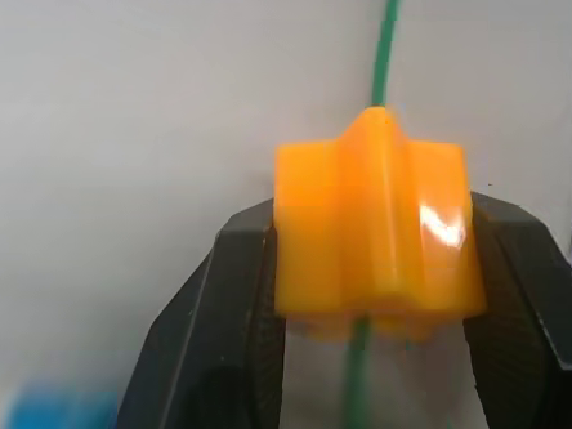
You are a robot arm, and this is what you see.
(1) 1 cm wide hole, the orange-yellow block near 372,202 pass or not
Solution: nope
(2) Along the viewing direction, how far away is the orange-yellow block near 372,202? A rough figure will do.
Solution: 8 cm
